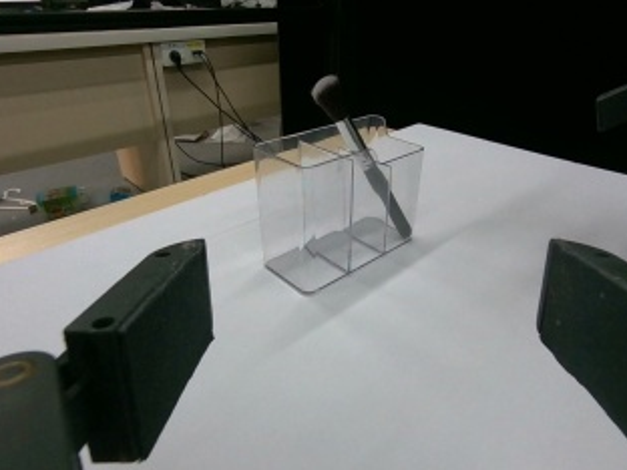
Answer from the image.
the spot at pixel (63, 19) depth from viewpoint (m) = 1.33
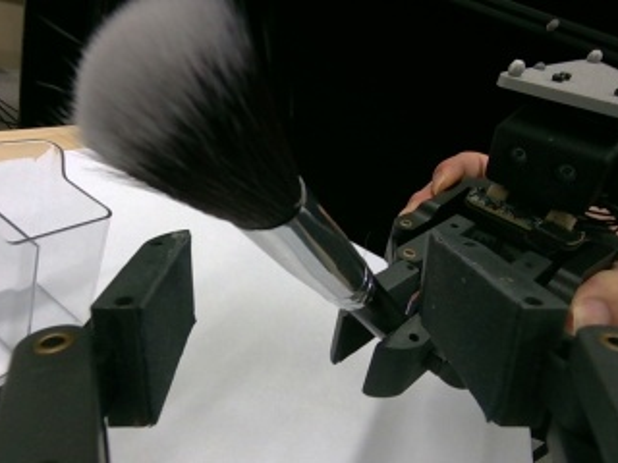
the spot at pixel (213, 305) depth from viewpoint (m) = 0.32
